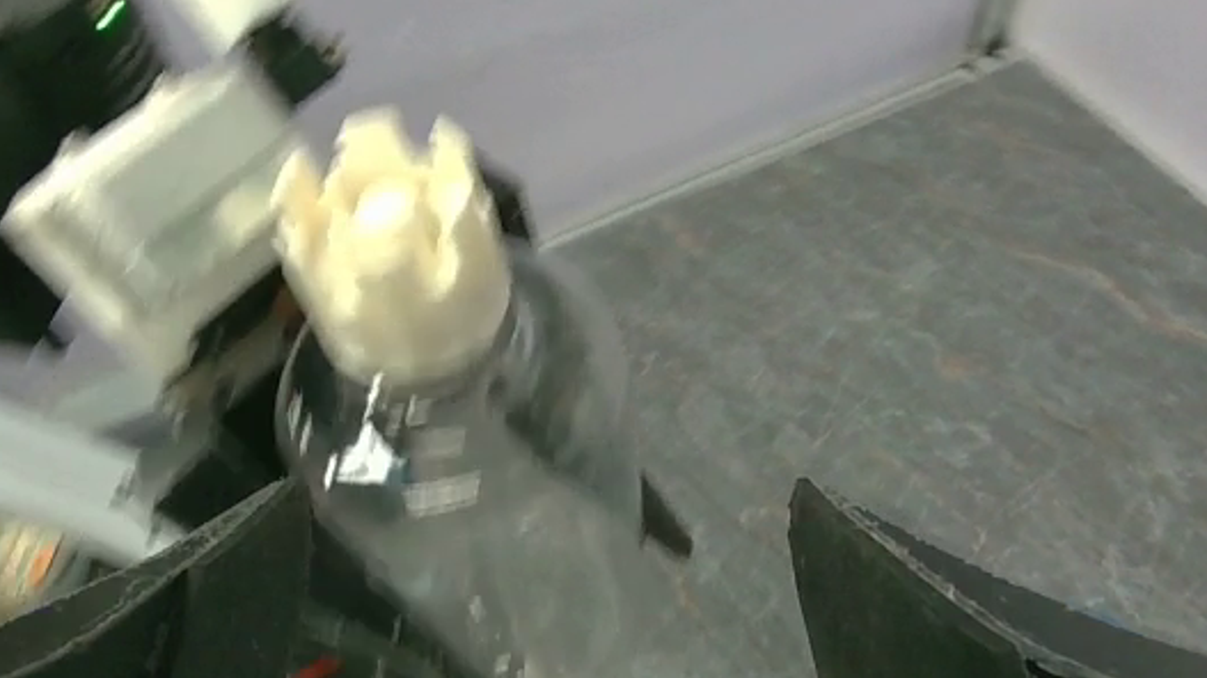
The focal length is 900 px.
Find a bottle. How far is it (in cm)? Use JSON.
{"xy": [456, 434], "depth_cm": 14.7}
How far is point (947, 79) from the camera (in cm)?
85.3
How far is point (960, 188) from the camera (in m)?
0.76
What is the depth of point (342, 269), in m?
0.12
